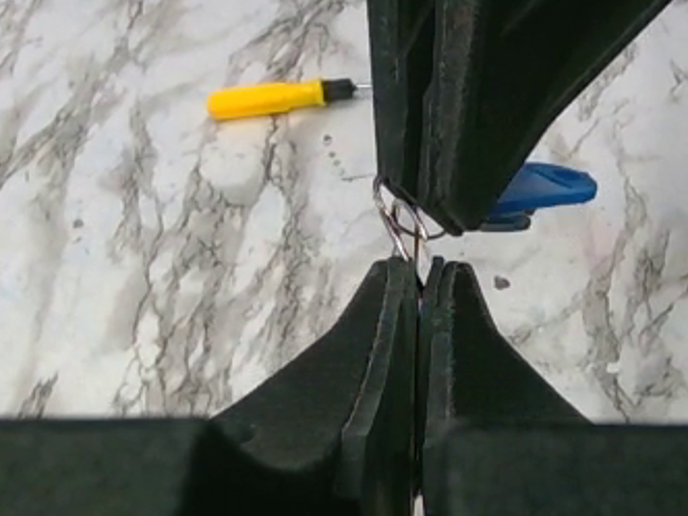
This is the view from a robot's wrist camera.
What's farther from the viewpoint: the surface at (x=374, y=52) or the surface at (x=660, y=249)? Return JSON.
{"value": "surface at (x=660, y=249)"}
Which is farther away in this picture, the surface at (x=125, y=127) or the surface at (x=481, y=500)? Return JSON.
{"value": "surface at (x=125, y=127)"}
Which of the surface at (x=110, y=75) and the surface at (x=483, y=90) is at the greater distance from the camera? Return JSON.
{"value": "surface at (x=110, y=75)"}
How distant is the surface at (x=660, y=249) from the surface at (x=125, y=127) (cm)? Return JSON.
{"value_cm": 36.5}
